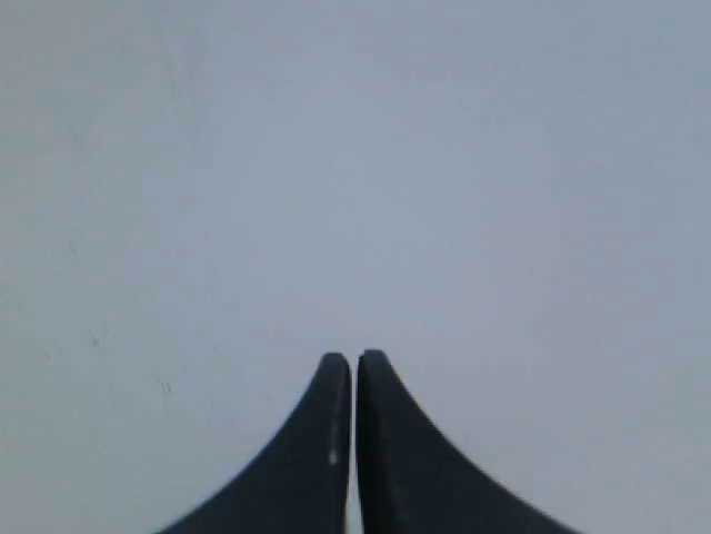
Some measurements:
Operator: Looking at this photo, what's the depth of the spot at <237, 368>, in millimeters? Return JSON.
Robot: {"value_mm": 576}
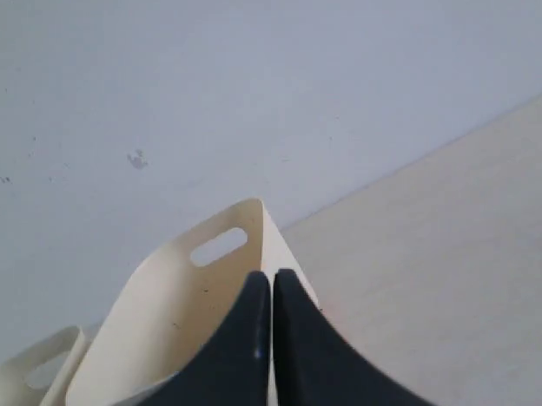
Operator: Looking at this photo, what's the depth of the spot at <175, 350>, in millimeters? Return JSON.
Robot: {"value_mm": 453}
